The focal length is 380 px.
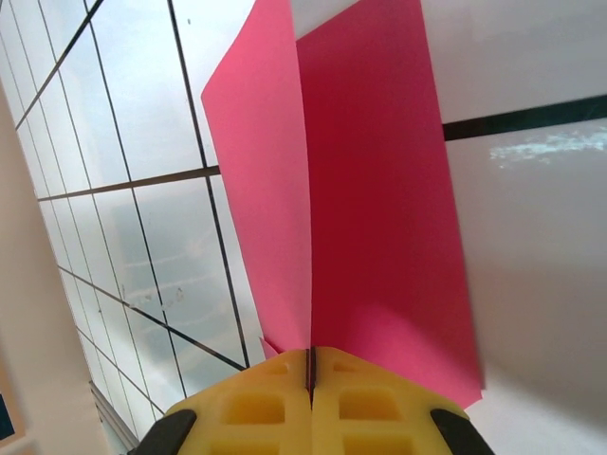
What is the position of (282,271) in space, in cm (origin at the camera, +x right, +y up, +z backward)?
(-0.8, -1.5, -14.5)

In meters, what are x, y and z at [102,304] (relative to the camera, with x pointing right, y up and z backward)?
(-0.215, -0.079, -0.399)

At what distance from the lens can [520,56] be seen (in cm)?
7.0

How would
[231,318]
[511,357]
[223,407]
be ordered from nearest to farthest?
[223,407] < [511,357] < [231,318]

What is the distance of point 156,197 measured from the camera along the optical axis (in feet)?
0.701

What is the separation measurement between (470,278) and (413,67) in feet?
0.167

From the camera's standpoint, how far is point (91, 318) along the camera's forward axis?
0.467 m

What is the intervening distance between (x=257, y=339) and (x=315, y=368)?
0.325 ft

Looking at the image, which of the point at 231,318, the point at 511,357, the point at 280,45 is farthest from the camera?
the point at 231,318

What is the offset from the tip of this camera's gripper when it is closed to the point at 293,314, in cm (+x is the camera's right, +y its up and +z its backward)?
(-0.6, 0.2, -5.3)

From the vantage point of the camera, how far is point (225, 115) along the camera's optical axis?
14.3 cm

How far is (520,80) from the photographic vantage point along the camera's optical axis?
71 millimetres

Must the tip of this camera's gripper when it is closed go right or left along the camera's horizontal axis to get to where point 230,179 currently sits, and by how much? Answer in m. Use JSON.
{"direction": "left", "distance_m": 0.031}

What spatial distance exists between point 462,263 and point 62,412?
2.449 feet

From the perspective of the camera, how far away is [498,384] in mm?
90

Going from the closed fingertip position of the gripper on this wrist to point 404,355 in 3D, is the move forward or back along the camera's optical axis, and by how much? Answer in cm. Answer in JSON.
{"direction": "forward", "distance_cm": 1.7}

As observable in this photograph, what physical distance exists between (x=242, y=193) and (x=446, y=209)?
0.278 feet

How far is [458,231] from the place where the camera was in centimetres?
8.7

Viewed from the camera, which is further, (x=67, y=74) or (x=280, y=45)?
(x=67, y=74)

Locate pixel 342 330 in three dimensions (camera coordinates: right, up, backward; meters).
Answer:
(0.013, -0.033, -0.126)

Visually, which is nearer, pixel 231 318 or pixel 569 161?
pixel 569 161

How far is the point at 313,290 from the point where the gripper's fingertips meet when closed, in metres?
0.041

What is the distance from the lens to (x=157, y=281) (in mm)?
250

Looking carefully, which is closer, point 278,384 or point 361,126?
point 278,384

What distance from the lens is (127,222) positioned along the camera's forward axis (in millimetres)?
266

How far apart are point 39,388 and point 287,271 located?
65.5cm
